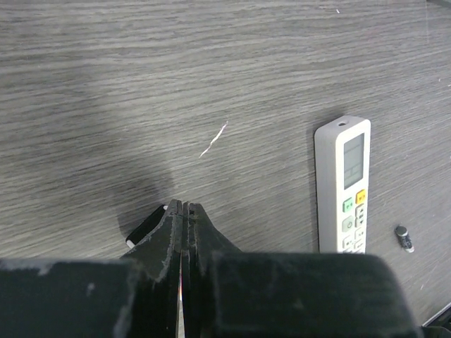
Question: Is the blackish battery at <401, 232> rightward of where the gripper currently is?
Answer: yep

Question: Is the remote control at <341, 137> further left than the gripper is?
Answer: nope

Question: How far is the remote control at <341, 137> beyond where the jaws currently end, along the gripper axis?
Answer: around 6.1 centimetres

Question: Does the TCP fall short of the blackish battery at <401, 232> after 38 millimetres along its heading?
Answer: yep

